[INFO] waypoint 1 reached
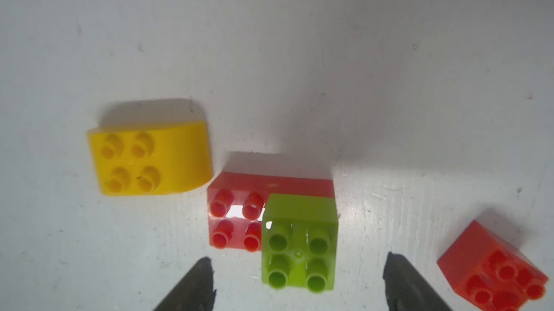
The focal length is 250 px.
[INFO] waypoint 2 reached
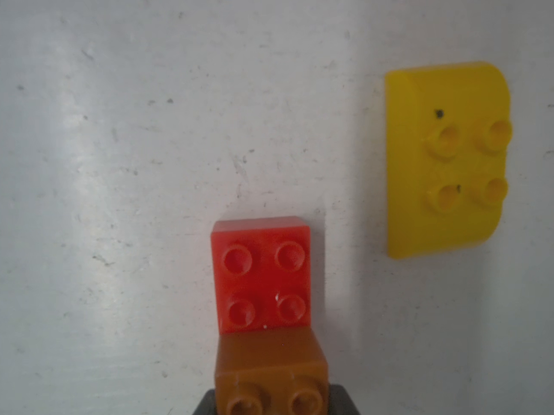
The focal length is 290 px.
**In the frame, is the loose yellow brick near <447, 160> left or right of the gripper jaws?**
right

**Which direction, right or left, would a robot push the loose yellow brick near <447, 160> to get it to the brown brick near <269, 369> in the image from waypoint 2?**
left

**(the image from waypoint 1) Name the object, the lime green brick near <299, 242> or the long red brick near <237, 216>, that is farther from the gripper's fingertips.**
the long red brick

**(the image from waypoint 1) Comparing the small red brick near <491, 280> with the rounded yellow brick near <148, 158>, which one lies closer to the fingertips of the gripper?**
the rounded yellow brick

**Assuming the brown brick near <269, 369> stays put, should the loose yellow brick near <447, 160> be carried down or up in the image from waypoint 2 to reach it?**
down

